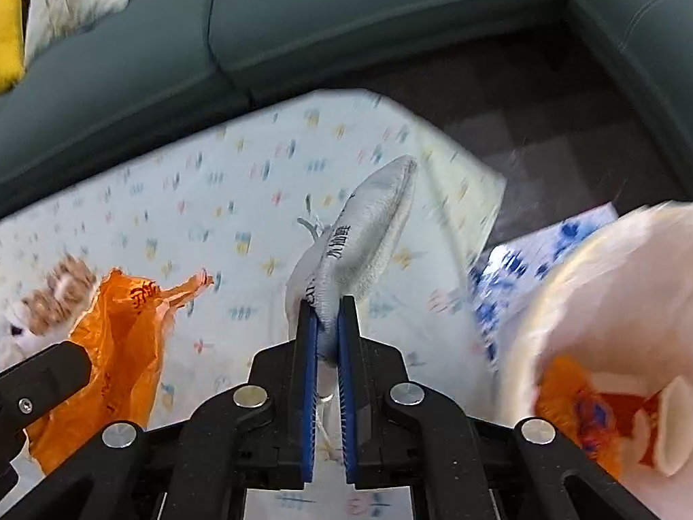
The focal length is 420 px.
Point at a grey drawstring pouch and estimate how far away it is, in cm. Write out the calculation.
Pixel: (366, 222)
Edges: (323, 232), (385, 267)
Size in the image = sqrt((385 - 323)^2 + (267 - 232)^2) = 71 px
Real size: about 2.2 cm
Distance = focal length * real size / size in the image = 420 * 2.2 / 71 = 13.0 cm
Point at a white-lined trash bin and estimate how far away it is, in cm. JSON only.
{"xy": [685, 270], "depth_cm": 22.6}
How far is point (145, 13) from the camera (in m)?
0.792
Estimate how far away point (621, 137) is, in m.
0.737
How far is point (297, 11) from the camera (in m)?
0.667
